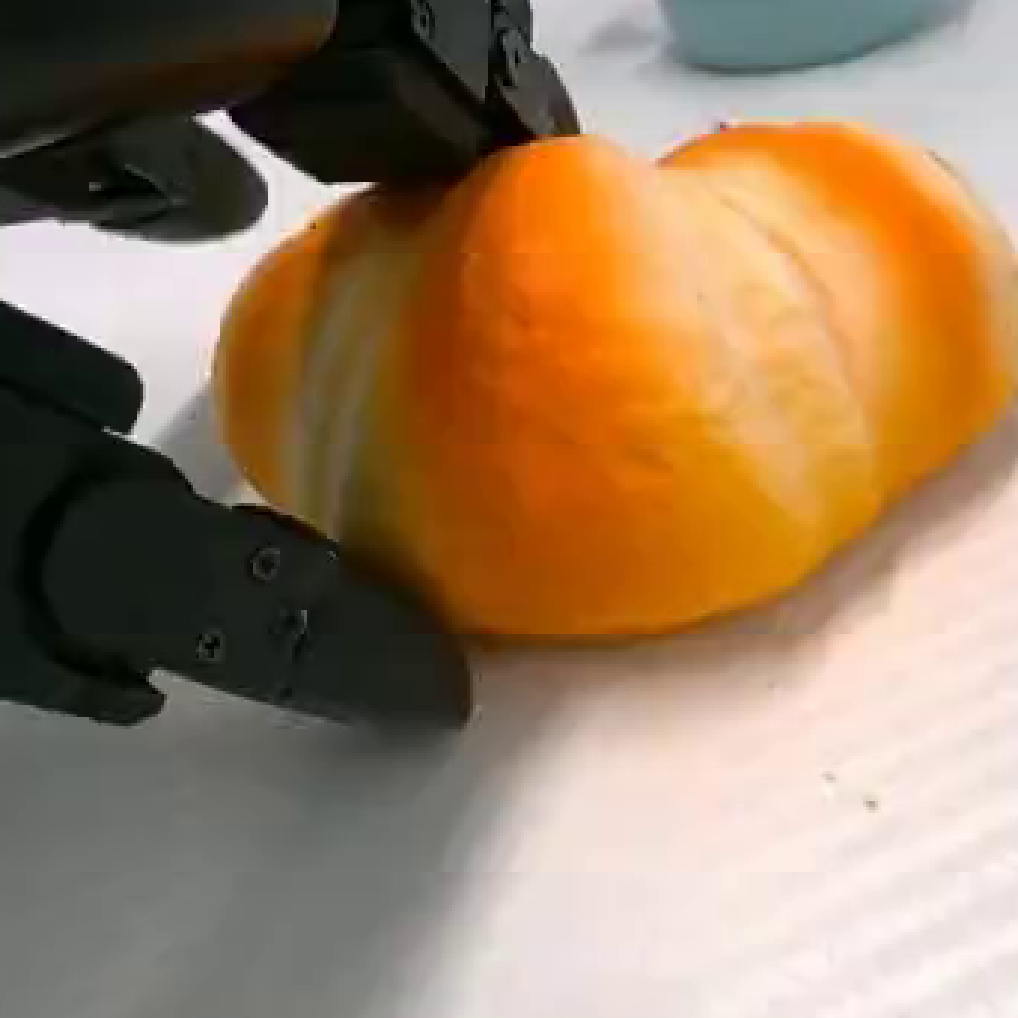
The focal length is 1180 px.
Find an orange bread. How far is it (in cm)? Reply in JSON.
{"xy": [593, 385], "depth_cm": 11.2}
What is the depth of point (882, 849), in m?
0.100
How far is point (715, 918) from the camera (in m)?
0.099
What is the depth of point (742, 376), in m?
0.115
